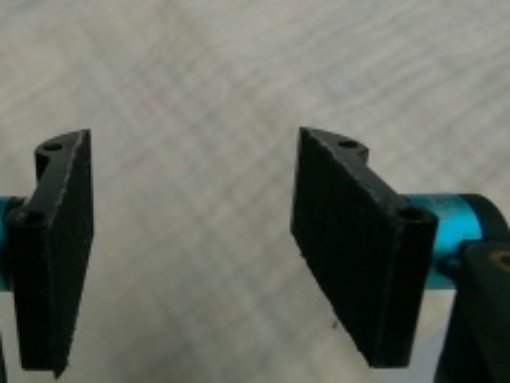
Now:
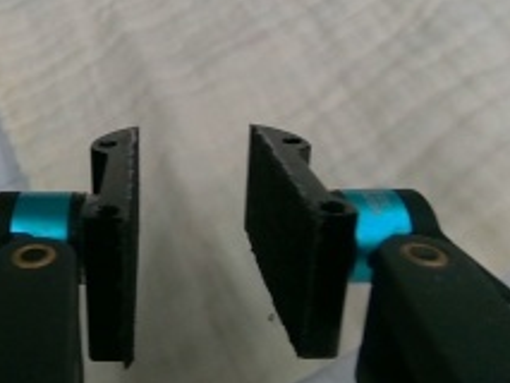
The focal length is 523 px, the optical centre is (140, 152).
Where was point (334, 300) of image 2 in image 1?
on the gripper
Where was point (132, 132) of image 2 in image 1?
on the gripper
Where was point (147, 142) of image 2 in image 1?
hidden
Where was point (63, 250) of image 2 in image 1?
on the gripper
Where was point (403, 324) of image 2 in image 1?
on the gripper
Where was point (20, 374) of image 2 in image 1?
on the gripper
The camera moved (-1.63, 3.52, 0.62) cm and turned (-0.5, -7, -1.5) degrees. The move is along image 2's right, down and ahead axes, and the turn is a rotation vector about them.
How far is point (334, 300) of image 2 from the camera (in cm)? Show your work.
In image 1: it moves with the camera, so can't triangulate
Depth by eye ~ 7.3 cm
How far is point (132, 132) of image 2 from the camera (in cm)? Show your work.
In image 1: it moves with the camera, so can't triangulate
Depth by eye ~ 10.0 cm
